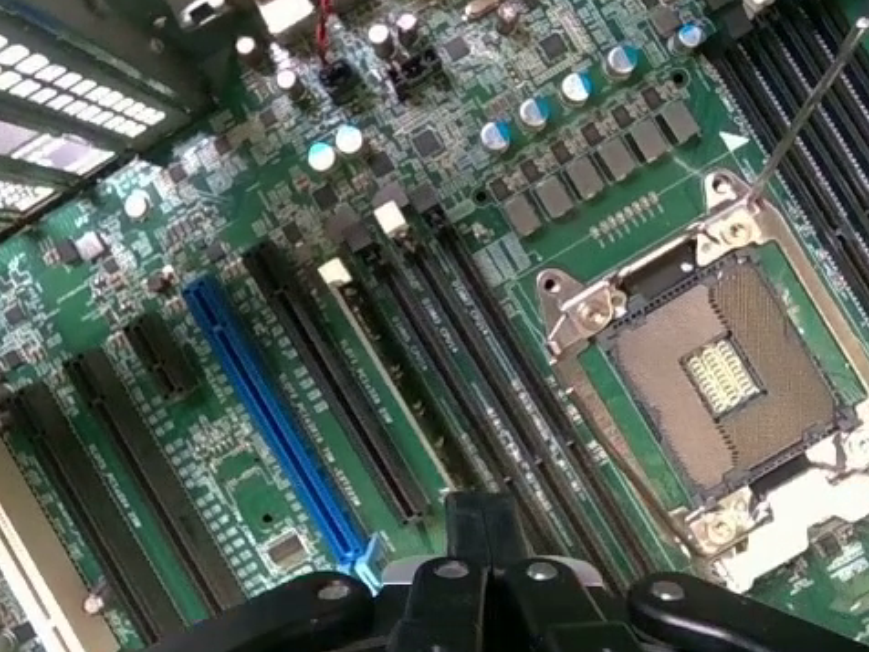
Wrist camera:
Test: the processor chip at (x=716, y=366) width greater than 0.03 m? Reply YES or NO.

YES.

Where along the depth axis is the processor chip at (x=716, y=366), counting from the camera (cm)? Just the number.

20.5

